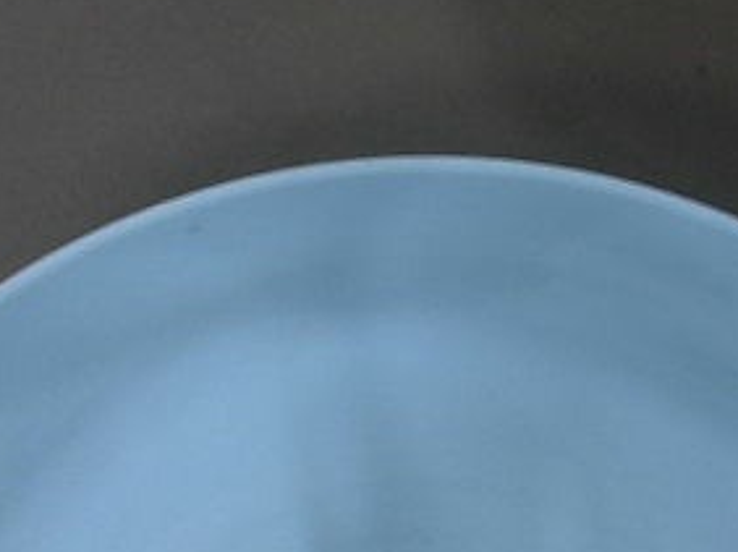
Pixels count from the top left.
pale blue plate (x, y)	367,435
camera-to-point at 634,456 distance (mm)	184
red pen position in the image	red pen not found
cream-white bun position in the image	not in view
